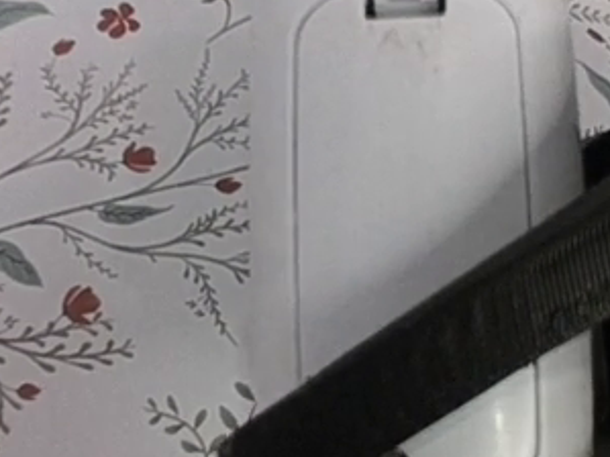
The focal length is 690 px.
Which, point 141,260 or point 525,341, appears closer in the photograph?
point 525,341

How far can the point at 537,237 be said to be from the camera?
6.3 centimetres

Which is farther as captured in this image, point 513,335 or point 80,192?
point 80,192

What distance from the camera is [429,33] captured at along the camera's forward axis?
78 mm

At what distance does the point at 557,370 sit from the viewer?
74 mm

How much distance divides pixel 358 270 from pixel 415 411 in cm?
1.8

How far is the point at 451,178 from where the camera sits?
3.01 inches

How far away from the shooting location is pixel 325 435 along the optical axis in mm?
68

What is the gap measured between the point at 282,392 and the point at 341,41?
4.1 cm

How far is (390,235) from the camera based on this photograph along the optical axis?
0.252ft

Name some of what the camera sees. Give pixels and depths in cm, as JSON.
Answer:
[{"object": "remote control", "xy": [409, 221], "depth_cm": 7.7}]

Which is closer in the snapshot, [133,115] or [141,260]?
[141,260]

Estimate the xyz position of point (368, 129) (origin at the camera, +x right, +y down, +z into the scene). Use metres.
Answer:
(0.007, -0.011, 0.078)

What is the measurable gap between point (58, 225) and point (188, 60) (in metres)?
0.078

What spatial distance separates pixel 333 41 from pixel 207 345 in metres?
0.142

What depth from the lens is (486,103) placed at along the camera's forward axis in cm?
7.7

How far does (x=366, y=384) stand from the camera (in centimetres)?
6.7

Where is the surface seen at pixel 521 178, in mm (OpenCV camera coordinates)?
(24, -6, 76)
